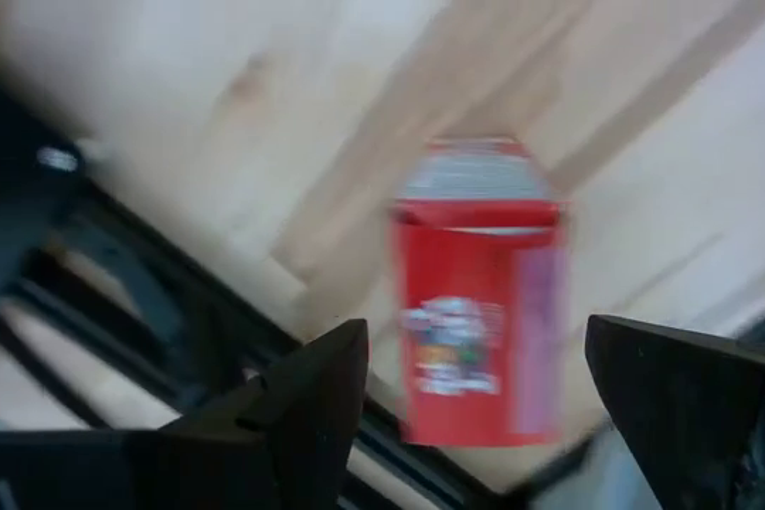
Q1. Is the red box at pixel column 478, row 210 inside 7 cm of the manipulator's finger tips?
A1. yep

